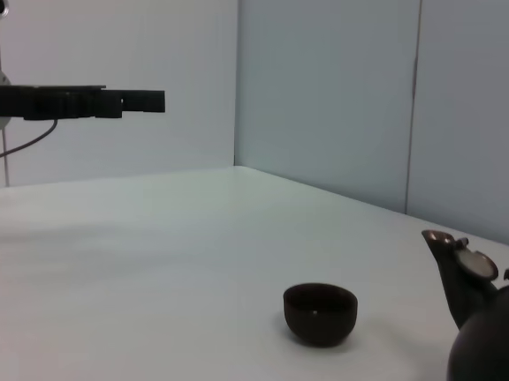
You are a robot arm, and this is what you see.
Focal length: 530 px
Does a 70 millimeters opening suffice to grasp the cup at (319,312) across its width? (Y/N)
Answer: Y
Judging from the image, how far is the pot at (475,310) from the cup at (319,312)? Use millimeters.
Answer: Approximately 99 millimeters
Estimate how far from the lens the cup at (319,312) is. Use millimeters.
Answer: Approximately 356 millimeters
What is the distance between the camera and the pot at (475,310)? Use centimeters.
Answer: Approximately 29.4 centimeters
